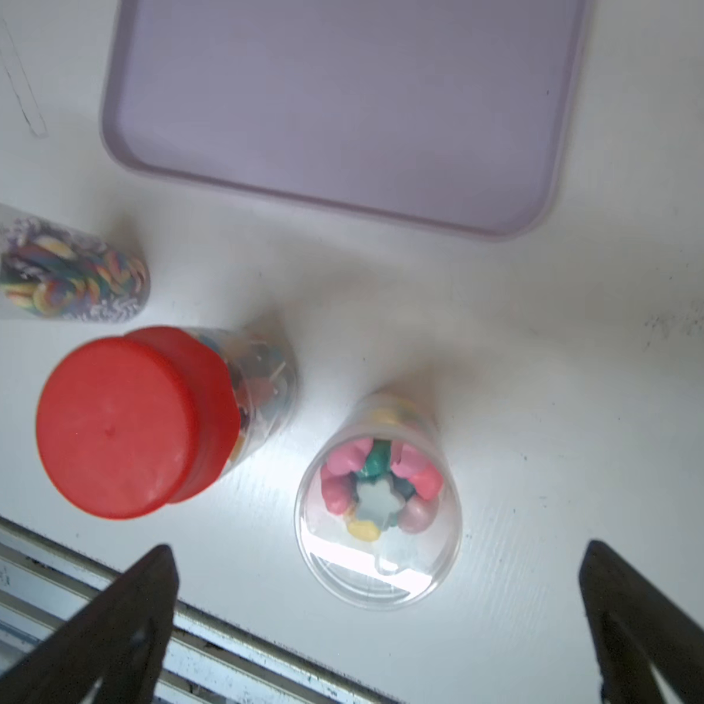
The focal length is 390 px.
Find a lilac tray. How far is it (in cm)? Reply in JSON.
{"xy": [392, 108], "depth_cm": 26.6}
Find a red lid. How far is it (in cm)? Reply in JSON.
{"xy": [138, 412], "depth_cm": 15.0}
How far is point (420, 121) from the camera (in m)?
0.264
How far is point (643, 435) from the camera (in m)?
0.255
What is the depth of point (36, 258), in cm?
20.1
